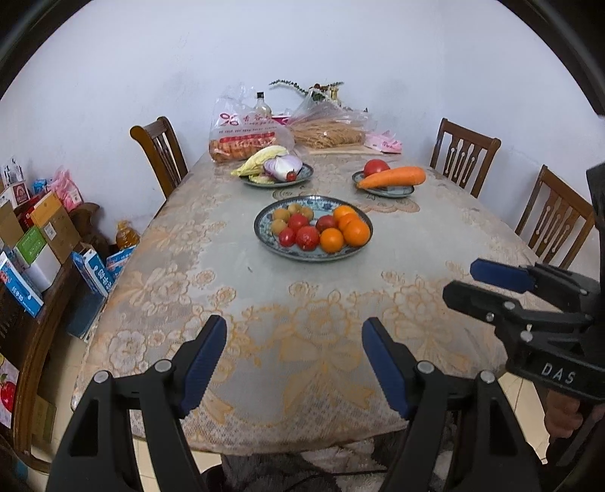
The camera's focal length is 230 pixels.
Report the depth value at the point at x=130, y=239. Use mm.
1302 mm.
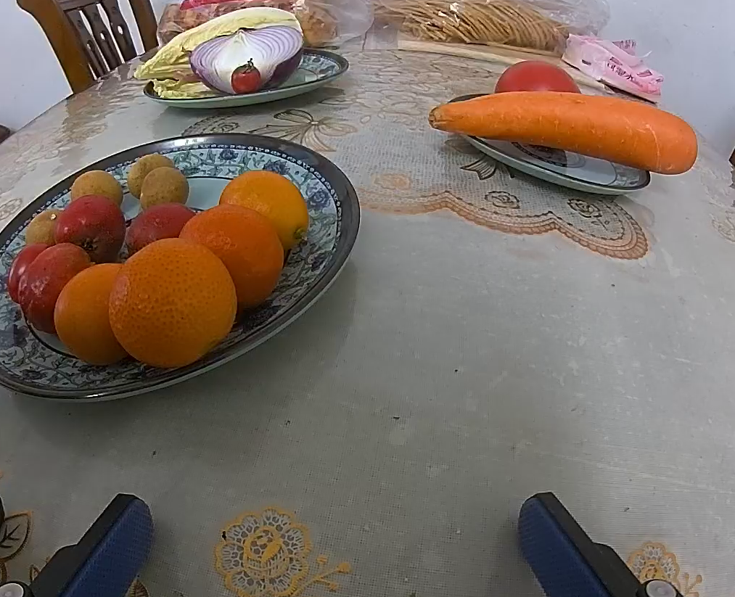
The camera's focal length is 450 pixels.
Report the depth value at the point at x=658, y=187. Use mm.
282 mm.
